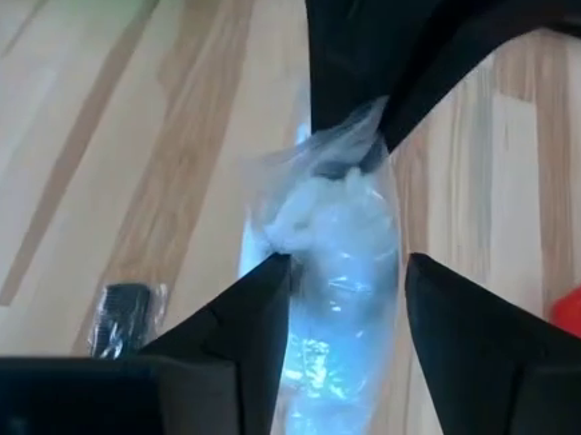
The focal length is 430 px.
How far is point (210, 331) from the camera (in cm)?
6.5
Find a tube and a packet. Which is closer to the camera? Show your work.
Tube: at (123, 311), depth ≈ 26.6 cm
Packet: at (334, 240), depth ≈ 11.2 cm
Compare the depths: 11.2 < 26.6
Closer to the camera: packet
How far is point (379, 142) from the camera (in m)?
0.12
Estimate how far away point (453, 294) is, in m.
0.08
